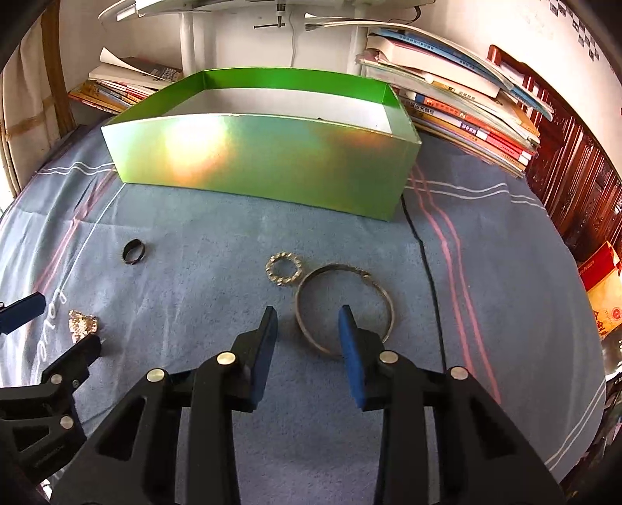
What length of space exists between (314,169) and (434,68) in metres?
0.24

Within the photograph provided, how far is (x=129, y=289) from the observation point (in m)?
0.13

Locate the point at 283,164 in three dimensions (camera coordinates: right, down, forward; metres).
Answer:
(-0.017, -0.061, 0.158)

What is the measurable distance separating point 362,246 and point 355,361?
0.335 feet

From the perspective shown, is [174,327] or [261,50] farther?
[261,50]

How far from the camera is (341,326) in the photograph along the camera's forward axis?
11.5cm

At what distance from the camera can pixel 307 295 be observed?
14.2 centimetres

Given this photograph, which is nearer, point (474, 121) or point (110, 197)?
point (110, 197)

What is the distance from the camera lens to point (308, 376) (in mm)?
112

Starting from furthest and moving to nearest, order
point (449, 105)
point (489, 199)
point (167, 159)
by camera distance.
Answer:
point (449, 105) > point (489, 199) > point (167, 159)

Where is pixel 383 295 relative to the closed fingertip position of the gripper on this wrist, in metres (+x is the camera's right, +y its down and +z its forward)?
(0.047, -0.009, 0.015)

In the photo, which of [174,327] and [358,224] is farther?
[358,224]

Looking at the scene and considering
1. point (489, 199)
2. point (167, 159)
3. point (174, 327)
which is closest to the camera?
point (174, 327)

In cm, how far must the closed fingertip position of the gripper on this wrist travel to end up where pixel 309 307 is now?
0.9

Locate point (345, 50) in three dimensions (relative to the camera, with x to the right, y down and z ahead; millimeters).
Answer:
(82, -431, 371)

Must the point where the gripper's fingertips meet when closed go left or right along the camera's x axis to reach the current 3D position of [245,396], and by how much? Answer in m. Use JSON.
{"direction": "left", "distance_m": 0.020}

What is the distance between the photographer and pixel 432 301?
5.55 inches

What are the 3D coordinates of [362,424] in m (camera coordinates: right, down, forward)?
(0.028, 0.087, 0.096)

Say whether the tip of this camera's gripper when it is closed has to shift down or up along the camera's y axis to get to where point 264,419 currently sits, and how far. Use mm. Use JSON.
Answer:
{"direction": "down", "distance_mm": 46}

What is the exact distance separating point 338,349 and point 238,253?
0.290ft

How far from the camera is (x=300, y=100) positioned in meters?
0.29

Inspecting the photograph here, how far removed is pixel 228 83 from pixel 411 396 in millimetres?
396

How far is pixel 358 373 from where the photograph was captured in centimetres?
7.1

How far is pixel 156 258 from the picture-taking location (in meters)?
0.15

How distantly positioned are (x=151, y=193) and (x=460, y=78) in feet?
1.28

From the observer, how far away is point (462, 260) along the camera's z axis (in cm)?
16.1

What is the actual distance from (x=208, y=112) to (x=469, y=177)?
1.255 ft
